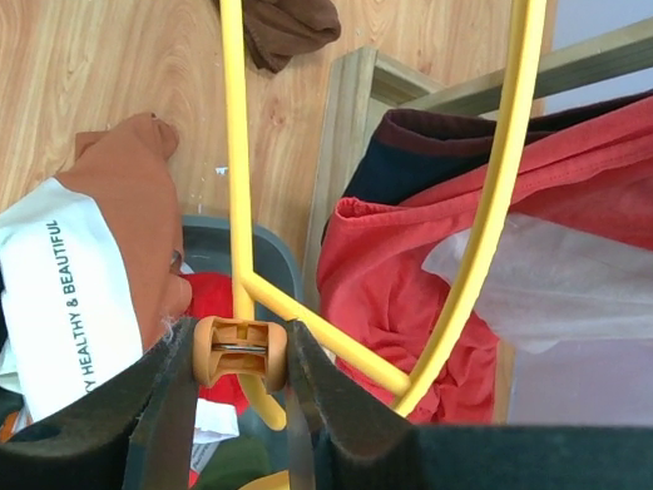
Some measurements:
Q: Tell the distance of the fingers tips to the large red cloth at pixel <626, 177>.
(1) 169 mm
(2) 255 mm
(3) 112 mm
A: 2
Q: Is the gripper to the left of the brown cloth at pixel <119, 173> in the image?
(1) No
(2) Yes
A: 1
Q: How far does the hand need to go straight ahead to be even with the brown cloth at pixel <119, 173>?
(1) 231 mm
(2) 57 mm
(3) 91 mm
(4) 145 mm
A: 1
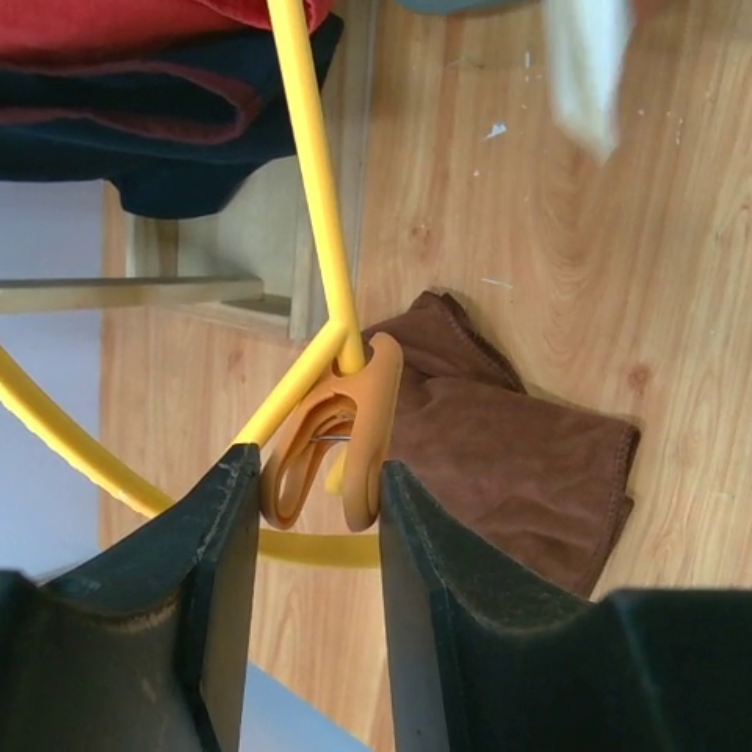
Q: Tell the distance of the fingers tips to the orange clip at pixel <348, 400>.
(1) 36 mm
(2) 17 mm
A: 2
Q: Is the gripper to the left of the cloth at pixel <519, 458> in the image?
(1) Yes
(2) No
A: 1
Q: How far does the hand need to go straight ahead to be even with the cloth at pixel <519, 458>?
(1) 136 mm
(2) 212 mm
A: 1
